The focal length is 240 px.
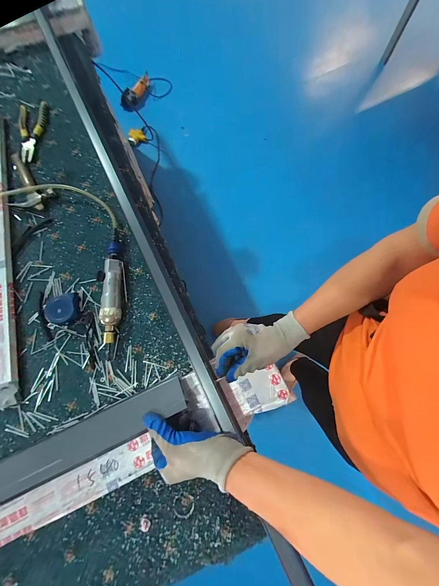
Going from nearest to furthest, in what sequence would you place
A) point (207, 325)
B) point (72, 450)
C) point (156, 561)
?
point (72, 450) → point (156, 561) → point (207, 325)

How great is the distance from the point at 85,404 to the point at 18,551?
26.2cm

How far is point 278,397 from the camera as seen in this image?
44.6 centimetres

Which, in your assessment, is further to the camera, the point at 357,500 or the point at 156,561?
the point at 156,561

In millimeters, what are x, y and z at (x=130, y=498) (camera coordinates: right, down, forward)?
(-166, 383, 456)

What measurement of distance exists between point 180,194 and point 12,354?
1.226m

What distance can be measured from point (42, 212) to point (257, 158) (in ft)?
4.629

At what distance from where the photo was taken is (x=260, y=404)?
444 millimetres

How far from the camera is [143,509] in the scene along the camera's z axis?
1.481ft

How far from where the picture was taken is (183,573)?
0.425 metres

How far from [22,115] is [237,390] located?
2.918 ft

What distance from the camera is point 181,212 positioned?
150.9cm

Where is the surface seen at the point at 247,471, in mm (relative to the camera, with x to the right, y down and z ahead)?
(36, 228, 313)

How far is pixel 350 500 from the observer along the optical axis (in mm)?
277

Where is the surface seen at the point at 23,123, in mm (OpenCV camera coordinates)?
(-521, -450, 651)

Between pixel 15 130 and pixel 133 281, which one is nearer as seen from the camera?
pixel 133 281

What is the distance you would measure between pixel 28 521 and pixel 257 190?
1573mm

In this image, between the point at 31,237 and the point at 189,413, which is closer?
the point at 189,413

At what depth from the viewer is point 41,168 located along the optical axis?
2.056 feet

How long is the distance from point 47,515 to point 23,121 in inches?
35.33

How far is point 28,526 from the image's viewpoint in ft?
1.326

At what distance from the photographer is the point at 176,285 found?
0.552 meters

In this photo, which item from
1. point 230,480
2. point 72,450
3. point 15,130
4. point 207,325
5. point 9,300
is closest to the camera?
point 230,480
